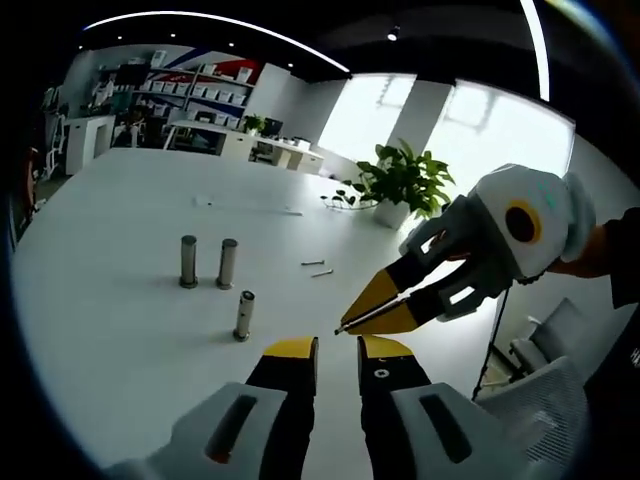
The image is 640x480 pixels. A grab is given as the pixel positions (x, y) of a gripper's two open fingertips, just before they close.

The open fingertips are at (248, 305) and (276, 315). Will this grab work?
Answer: No

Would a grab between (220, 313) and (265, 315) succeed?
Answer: Yes

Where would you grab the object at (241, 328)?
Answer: [[229, 321], [255, 310]]

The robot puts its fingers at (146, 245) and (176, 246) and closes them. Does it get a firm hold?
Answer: No

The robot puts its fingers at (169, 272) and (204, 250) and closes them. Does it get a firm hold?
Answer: Yes

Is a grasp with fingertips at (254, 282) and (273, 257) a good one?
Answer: No

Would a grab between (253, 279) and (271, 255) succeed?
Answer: No

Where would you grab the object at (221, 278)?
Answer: [[211, 260], [242, 266]]

